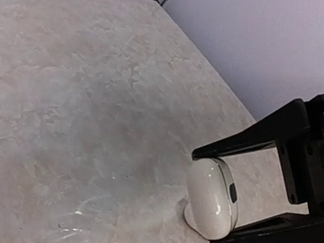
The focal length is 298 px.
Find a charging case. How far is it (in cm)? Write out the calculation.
Position in the image: (212, 198)
Endpoints: (188, 199), (231, 199)
Size in pixels = 231 - 188 = 43 px
Real size ≈ 2.7 cm
Distance from the camera = focal length × real size / size in pixels = 298 × 2.7 / 43 = 18.7 cm
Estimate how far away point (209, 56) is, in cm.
80.5
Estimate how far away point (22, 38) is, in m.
0.355
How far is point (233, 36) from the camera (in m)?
0.755
